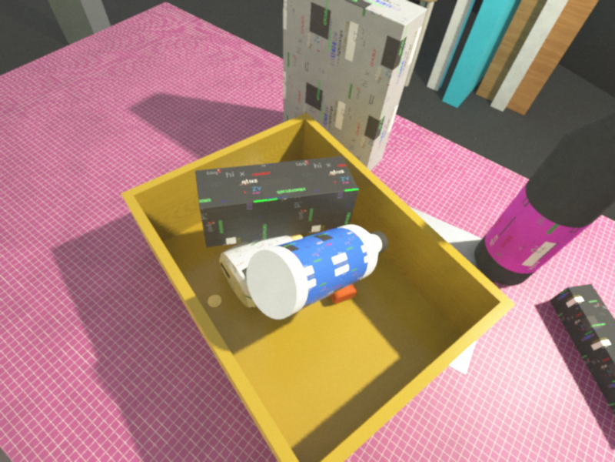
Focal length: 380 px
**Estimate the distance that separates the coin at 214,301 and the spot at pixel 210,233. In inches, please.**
4.8

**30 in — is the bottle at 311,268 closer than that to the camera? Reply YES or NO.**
YES

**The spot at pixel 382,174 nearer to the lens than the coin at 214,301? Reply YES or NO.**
NO

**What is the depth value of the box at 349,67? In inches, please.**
22.0

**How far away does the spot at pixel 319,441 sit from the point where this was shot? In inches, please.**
17.4

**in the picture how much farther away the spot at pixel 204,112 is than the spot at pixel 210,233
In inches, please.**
12.2

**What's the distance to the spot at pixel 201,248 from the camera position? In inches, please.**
22.9

